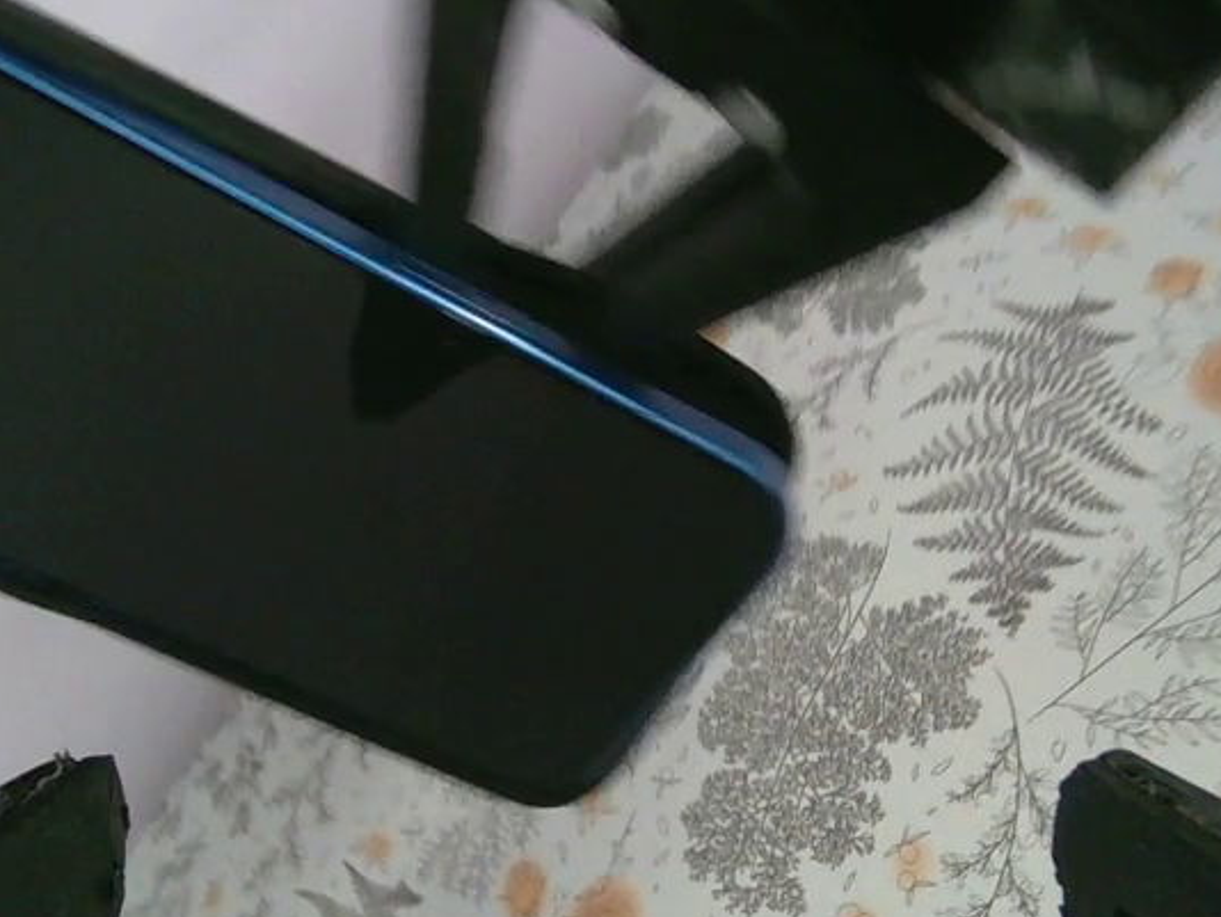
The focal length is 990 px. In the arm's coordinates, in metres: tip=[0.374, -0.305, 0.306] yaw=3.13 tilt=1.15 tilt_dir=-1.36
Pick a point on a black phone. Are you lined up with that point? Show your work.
Black phone: at (28, 307)
Spot straight below the gripper: below the image
Error right in the image ~ -0.055 m
Error up in the image ~ 0.057 m
Image right, in the arm's axes = (cos(yaw), sin(yaw)) = (cos(3.13), sin(3.13)) = (-1.000, 0.012)
Image up, in the arm's axes = (-sin(yaw), cos(yaw)) = (-0.012, -1.000)
Move = error right * image right + error up * image up = -0.055 * (-1.000, 0.012) + 0.057 * (-0.012, -1.000) = (0.054, -0.058) m
Target = tip + move = (0.374, -0.305) + (0.054, -0.058) = (0.428, -0.363) m
Length of the move = sqrt(0.054**2 + (-0.058)**2) = 0.079 m
Lined up (within 0.02 m)? 0.079 >= 0.02, so no
